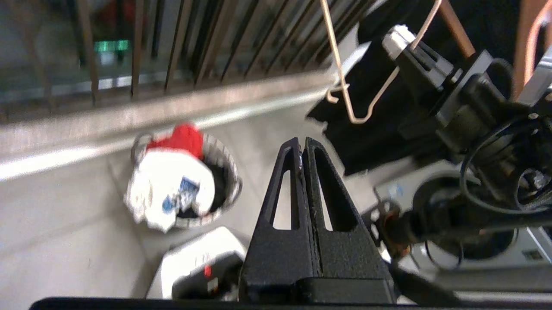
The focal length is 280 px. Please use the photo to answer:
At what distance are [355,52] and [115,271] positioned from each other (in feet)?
5.204

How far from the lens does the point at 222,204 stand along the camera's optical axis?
1101 mm

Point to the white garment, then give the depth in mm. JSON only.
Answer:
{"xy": [172, 193], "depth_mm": 923}

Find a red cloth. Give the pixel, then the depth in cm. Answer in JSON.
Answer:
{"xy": [183, 137], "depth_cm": 107.3}

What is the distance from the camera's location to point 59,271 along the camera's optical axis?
3.522 feet

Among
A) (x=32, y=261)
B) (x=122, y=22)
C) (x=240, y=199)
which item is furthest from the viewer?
(x=240, y=199)

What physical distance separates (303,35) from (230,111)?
528mm

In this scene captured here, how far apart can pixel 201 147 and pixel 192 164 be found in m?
0.142

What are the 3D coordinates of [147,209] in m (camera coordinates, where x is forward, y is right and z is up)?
(0.927, -0.429, -0.168)

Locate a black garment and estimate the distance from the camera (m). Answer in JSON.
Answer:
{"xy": [366, 128], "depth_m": 0.994}

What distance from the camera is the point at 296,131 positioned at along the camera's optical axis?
1.838 m

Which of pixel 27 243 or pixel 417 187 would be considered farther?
pixel 417 187

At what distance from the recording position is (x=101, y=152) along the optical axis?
1185mm

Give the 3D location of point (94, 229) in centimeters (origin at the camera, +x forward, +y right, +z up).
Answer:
(117.0, -76.7, -29.8)

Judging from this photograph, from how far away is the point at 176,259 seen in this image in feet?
3.383

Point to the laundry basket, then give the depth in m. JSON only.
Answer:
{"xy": [230, 172], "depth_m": 1.137}

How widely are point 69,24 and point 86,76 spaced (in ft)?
0.780

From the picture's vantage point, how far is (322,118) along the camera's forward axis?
1.136 m

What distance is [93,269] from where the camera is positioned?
3.679ft

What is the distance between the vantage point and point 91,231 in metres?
1.163

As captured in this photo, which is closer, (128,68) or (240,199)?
(128,68)

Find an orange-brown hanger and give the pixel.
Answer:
(449, 21)
